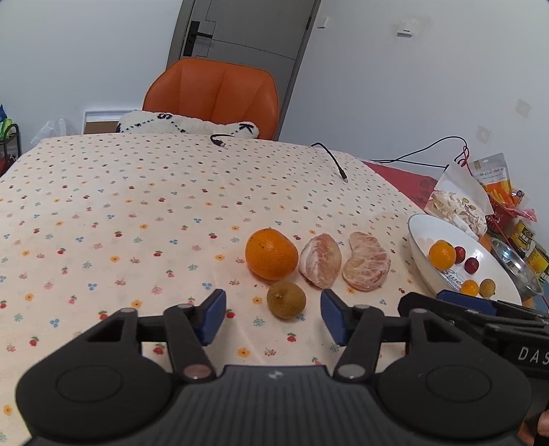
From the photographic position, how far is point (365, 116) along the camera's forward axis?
1180 millimetres

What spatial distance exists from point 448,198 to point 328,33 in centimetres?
146.7

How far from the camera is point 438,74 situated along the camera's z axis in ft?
2.596

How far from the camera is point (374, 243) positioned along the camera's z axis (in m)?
0.272

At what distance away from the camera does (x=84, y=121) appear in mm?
1191

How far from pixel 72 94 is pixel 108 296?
1.656 meters

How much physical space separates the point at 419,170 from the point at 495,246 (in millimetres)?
696

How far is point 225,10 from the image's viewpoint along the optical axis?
1.193 metres

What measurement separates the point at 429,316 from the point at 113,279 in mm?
196

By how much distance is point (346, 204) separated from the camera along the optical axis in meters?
0.384

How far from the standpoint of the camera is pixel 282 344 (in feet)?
0.537

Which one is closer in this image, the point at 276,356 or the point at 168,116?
the point at 276,356

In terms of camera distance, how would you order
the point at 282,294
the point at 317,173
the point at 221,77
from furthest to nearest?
the point at 221,77 → the point at 317,173 → the point at 282,294

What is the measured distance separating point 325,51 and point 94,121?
1.466 metres

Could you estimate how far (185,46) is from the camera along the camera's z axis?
4.107ft

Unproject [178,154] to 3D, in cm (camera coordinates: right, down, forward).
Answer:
(-14.8, -10.6, 38.0)

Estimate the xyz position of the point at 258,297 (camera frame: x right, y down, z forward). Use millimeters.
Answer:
(-12, 56, 193)

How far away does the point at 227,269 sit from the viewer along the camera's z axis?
0.685ft

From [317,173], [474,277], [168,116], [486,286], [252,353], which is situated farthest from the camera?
[168,116]

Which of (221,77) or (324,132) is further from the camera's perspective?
(324,132)

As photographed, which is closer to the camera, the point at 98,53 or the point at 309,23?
the point at 98,53

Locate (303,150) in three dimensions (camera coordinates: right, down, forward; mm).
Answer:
(64, -161, 572)

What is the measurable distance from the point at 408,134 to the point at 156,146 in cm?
99.8
